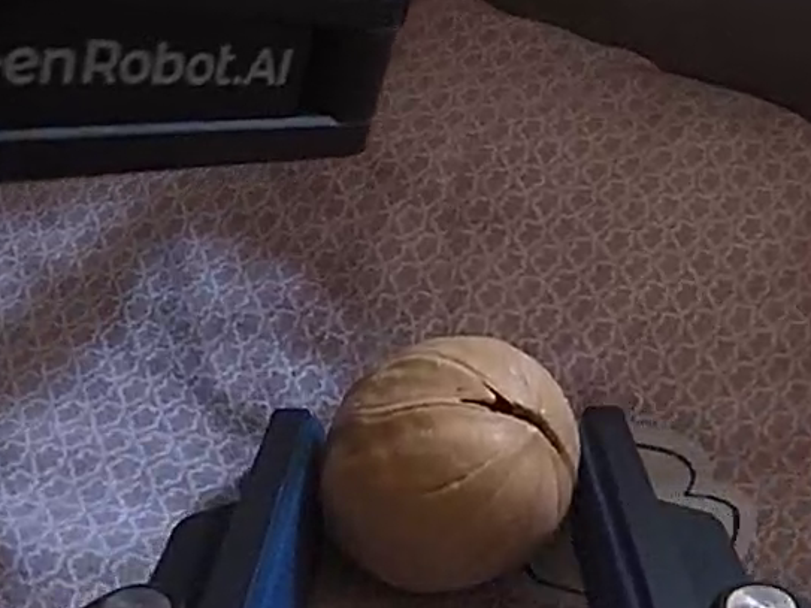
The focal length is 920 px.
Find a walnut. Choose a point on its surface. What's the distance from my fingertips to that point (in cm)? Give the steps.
Where the fingertips would meet: pixel (460, 453), depth ~ 12.9 cm
Walnut: pixel (456, 463), depth ~ 9.9 cm
Forward = object depth - fingertip depth = 9.9 - 12.9 = -3.0 cm
Right of the fingertips ~ -0.1 cm
Down from the fingertips ~ -0.7 cm
Distance = sqrt(forward**2 + right**2 + down**2) = sqrt((-3.0)**2 + (-0.1)**2 + (-0.7)**2) = 3.1 cm
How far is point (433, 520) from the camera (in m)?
0.098
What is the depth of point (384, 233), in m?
0.145
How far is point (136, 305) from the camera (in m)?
0.138
